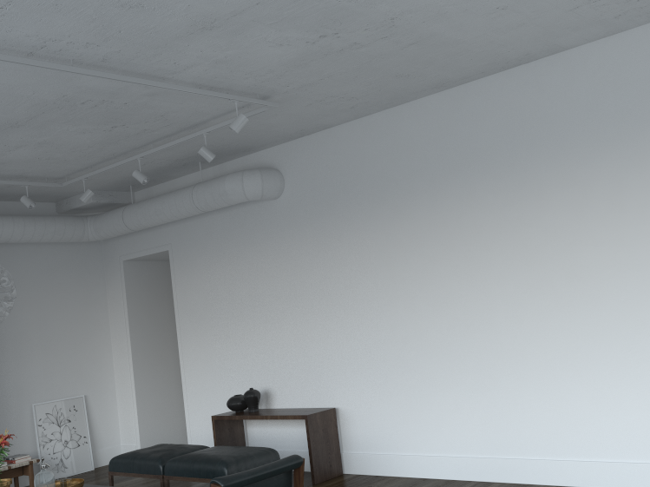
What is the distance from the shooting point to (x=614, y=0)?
4.73 meters

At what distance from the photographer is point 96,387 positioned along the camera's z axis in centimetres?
958

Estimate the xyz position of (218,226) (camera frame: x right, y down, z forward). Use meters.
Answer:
(-1.15, -0.19, 8.38)

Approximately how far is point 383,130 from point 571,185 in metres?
1.87

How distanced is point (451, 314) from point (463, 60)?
208cm

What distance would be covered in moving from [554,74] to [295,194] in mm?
2866

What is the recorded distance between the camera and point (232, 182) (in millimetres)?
7584

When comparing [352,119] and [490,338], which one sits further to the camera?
[352,119]

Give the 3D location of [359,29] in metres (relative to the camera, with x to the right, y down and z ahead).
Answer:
(0.22, -1.33, 4.78)

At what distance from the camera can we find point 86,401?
31.0 ft

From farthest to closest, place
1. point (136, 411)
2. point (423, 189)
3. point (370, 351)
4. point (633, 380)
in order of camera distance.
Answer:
point (136, 411) > point (370, 351) > point (423, 189) > point (633, 380)

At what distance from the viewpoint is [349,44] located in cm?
505

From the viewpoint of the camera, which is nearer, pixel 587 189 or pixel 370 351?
pixel 587 189

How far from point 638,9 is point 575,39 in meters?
0.56

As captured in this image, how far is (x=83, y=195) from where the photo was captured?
25.9 ft

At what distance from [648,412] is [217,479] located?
3042 millimetres

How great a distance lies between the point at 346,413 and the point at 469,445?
134 cm

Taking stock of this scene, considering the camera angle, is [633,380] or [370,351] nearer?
[633,380]

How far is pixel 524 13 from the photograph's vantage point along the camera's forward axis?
15.7 ft

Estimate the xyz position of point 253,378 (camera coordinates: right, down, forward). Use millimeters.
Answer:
(-734, 1394, 8027)

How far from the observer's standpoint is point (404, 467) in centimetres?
669

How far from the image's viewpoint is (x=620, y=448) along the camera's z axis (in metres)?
5.39

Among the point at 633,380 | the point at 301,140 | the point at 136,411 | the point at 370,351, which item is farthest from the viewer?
the point at 136,411
